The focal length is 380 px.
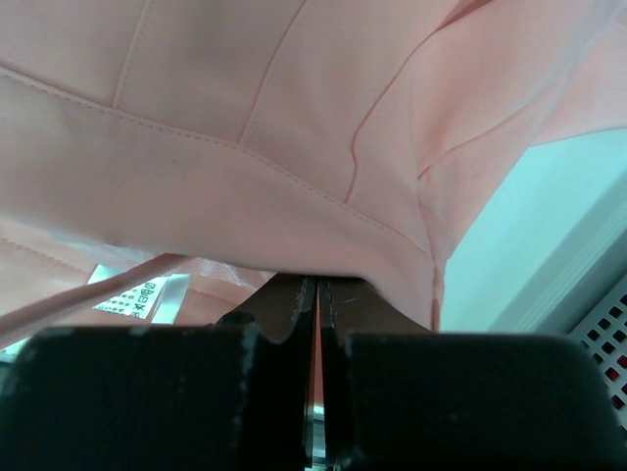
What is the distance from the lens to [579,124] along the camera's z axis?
0.221 metres

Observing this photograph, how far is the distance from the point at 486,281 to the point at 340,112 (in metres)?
0.160

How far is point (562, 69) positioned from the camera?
181 millimetres

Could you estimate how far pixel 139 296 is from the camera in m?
0.200

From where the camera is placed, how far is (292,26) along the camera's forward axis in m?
0.163

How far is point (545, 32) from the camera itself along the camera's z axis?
0.546ft

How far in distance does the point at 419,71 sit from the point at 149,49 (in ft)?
0.390

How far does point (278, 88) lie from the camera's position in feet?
0.550

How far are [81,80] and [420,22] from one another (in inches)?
5.62

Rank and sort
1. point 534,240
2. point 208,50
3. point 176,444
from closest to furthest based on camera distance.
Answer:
point 176,444 → point 208,50 → point 534,240

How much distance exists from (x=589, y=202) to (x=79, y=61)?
11.63 inches

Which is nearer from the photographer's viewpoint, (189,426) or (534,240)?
(189,426)

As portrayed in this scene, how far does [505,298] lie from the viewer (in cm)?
27.2

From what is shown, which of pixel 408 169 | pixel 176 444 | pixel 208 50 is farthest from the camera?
pixel 408 169

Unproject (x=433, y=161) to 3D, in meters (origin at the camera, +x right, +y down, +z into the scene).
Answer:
(0.060, -0.040, 0.200)

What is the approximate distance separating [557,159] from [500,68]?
89mm

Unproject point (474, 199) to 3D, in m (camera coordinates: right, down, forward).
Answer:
(0.089, -0.022, 0.218)

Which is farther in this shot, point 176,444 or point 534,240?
point 534,240

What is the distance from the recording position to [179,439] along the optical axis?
0.035m

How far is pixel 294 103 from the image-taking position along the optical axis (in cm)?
17.0

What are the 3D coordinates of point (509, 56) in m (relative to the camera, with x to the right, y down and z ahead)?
(0.088, -0.083, 0.173)

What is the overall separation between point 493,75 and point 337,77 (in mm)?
75
